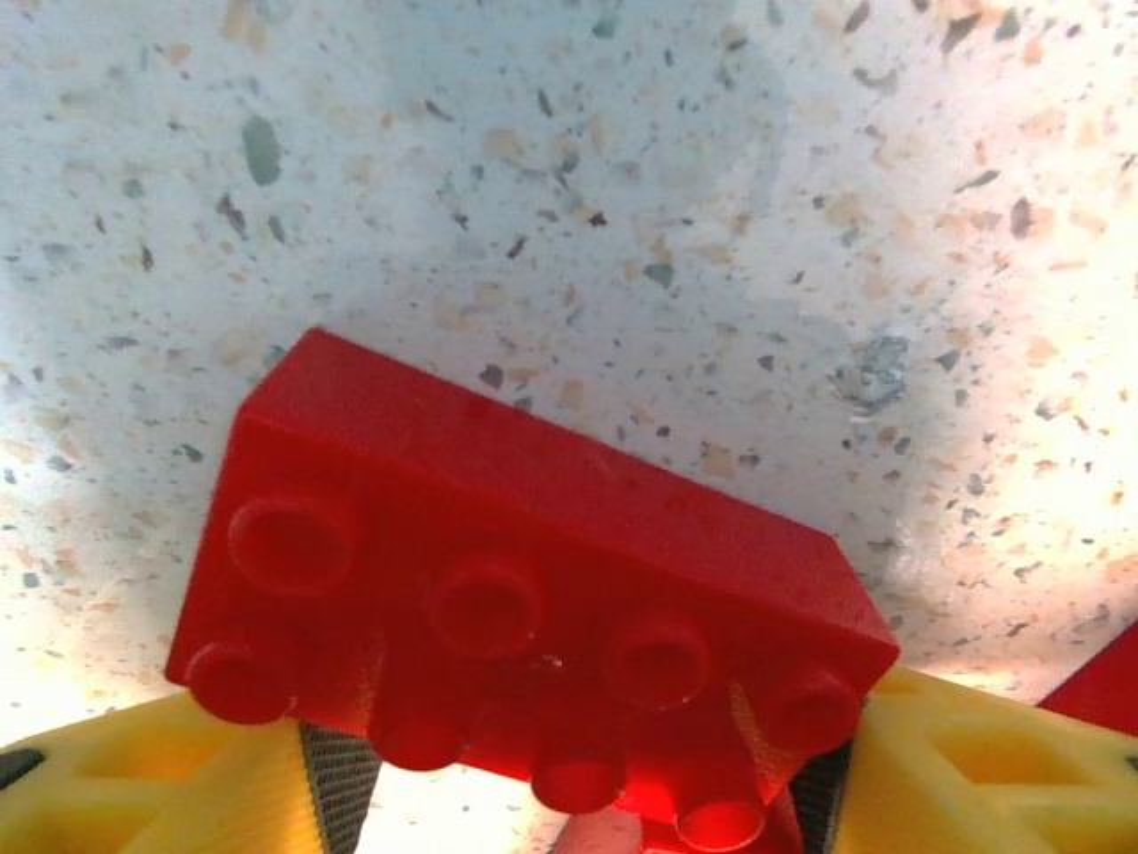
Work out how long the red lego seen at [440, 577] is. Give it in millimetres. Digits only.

61

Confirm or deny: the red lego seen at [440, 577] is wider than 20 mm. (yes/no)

yes

